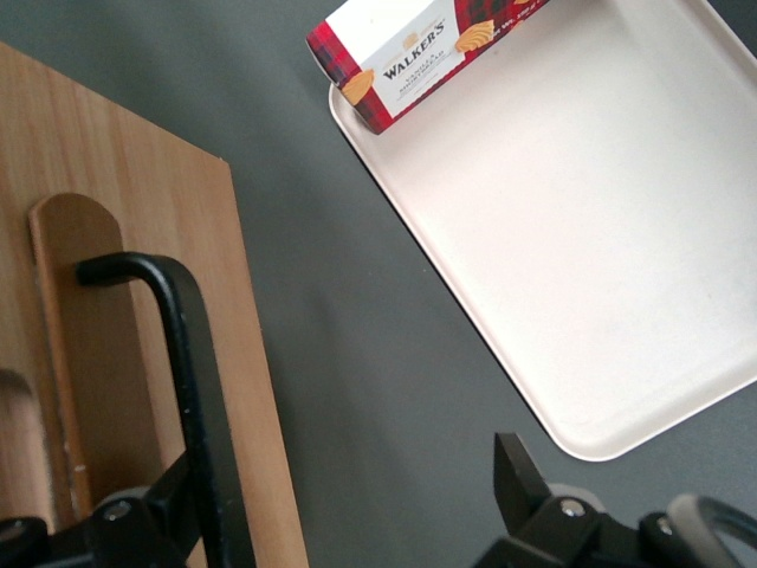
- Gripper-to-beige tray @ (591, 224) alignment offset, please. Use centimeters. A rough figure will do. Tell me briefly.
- I'd say 17 cm right and 7 cm up.
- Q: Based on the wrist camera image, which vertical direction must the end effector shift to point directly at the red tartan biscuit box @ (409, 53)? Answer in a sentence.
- Head up to aim at the red tartan biscuit box @ (409, 53).
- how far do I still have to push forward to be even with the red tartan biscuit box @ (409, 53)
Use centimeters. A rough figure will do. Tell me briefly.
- 18 cm.
